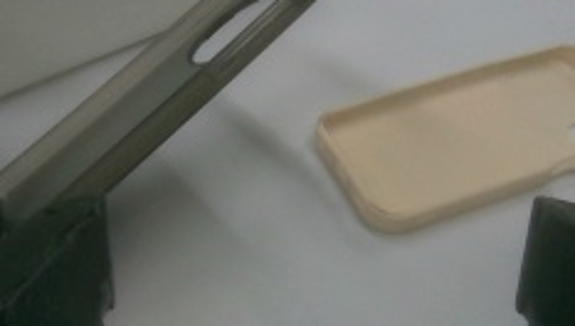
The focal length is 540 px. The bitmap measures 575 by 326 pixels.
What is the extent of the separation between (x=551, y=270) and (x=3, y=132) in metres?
0.295

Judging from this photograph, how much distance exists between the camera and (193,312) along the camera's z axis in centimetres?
21.6

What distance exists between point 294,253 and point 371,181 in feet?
0.182

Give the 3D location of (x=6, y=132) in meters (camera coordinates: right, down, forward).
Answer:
(-0.160, -0.018, 0.299)

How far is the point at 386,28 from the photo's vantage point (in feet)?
1.188

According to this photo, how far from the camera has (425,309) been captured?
0.701 feet

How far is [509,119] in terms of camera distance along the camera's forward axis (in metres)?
0.290

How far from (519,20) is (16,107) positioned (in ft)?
1.061

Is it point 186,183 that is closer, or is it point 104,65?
point 186,183

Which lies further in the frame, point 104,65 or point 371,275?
point 104,65

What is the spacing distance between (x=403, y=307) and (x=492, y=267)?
43 mm

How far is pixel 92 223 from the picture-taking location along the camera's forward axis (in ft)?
0.273

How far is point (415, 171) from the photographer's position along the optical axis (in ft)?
0.875

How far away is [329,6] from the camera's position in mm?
386

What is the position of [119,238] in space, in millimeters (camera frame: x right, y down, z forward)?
(-78, 35, 244)

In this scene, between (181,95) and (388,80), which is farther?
(388,80)

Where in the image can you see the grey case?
[124,100]

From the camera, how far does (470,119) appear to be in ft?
0.956
